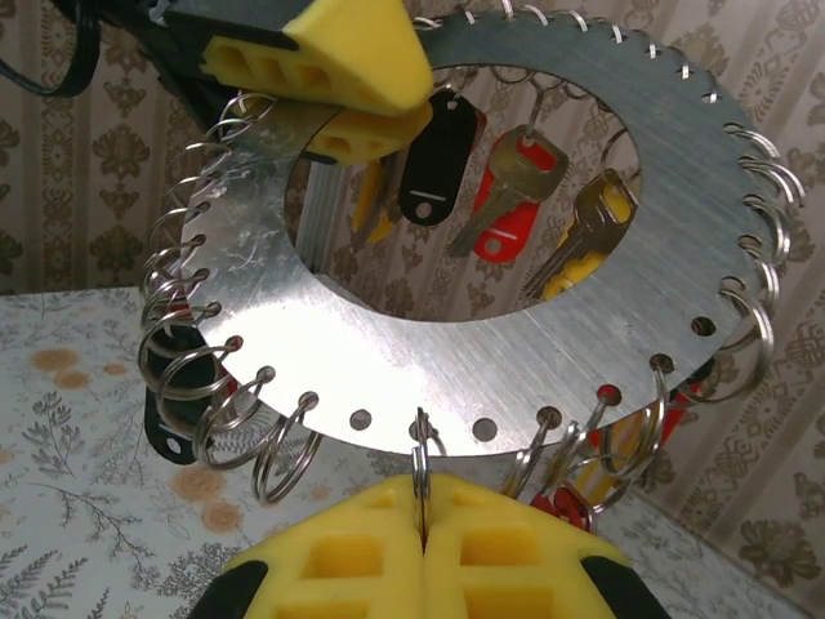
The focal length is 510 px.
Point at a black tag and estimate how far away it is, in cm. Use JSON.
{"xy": [442, 147], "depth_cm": 17.8}
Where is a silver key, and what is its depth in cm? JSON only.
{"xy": [520, 181], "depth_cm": 15.6}
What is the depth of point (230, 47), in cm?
13.5
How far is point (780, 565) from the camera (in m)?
0.497
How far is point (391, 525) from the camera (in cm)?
7.1
